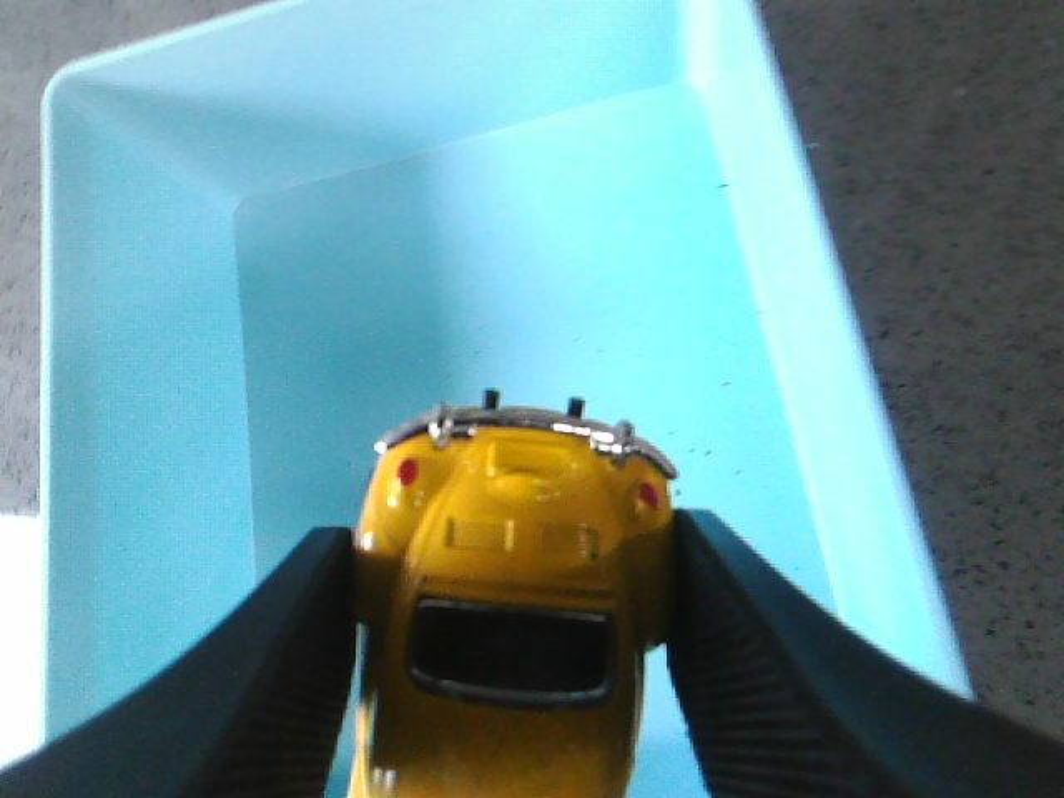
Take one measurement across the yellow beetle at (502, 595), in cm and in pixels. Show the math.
Real size ≈ 4.0 cm
Opposite edges: (358, 593), (666, 599)
Size in pixels = sqrt((666 - 358)^2 + (599 - 593)^2) = 308 px
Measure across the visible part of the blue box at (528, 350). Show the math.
Real size ≈ 24.6 cm
Opposite edges: (43, 373), (859, 335)
Size in pixels = sqrt((859 - 43)^2 + (373 - 335)^2) = 817 px
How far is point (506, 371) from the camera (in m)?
0.336
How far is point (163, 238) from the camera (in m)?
0.330
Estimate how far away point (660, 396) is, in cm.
31.8
